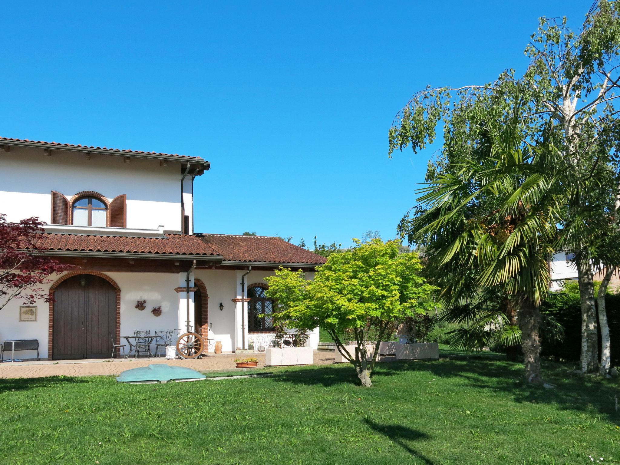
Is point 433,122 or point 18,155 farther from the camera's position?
point 18,155

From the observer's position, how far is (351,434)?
6.97 metres

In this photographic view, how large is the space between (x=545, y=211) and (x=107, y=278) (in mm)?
13778

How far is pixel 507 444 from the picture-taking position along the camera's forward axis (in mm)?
6602

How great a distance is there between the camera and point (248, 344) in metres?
20.4

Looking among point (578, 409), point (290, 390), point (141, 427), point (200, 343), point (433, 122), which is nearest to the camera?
point (141, 427)

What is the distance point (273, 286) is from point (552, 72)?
8.86m

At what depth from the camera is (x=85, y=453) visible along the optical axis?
610cm

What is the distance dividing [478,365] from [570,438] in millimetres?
7851

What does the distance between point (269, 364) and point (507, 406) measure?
7.92 metres

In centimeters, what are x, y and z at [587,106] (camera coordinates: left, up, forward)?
(-682, 309, 1369)

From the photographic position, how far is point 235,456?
19.9 feet

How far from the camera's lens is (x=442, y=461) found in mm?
5906

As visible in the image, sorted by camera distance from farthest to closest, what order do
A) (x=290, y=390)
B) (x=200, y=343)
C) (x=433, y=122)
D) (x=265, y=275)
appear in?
(x=265, y=275)
(x=200, y=343)
(x=433, y=122)
(x=290, y=390)

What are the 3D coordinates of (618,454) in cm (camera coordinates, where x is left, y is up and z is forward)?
(-345, -248, 622)

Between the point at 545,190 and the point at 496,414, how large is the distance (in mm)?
4568

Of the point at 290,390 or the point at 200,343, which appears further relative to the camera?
the point at 200,343

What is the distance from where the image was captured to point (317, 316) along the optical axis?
11.0 meters

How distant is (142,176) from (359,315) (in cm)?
1266

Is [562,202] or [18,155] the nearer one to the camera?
[562,202]

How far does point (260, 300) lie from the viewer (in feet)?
70.8

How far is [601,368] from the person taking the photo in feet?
41.7

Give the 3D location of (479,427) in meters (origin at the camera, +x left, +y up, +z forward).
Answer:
(-2.26, -2.60, 7.45)
